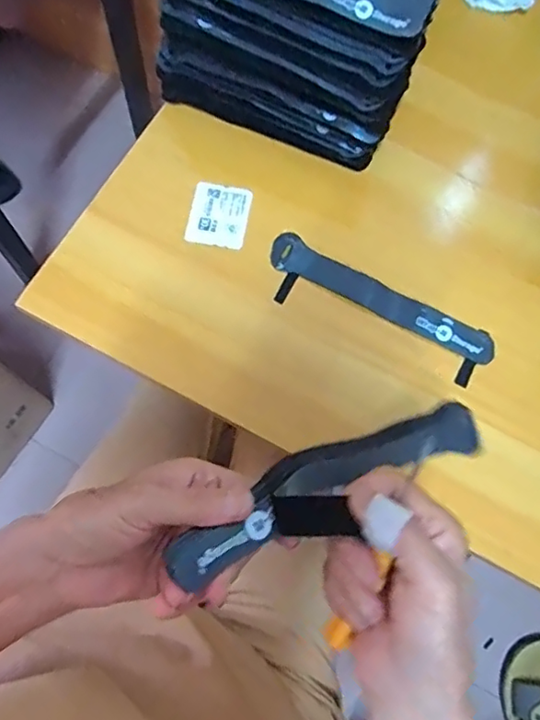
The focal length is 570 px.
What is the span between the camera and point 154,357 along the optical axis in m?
0.45

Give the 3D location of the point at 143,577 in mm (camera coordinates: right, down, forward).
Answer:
(-63, 108, 279)

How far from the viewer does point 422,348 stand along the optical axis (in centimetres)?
46.2

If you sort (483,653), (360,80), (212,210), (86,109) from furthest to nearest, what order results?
(86,109)
(483,653)
(212,210)
(360,80)

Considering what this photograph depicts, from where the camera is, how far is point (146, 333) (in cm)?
45.4

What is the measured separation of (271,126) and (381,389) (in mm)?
256

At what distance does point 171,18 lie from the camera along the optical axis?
46.6 centimetres

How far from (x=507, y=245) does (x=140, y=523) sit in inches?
16.18

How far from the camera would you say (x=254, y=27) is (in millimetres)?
448

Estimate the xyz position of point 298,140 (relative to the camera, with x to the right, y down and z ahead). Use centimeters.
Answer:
(2.5, -19.5, 50.8)

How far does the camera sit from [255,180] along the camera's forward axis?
1.689ft

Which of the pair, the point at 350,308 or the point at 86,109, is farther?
the point at 86,109

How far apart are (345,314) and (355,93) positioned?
17.3 centimetres

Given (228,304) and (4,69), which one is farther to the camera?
(4,69)

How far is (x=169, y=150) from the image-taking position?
1.714 feet

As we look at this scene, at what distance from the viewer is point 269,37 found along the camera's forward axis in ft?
1.48

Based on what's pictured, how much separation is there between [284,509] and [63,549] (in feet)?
0.35

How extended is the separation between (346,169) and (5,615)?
1.434 feet

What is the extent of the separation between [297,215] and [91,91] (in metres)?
0.89

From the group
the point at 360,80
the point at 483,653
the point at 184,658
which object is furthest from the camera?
the point at 483,653

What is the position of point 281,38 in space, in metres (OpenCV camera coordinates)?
(0.009, -0.250, 0.447)

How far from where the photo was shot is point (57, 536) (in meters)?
0.27
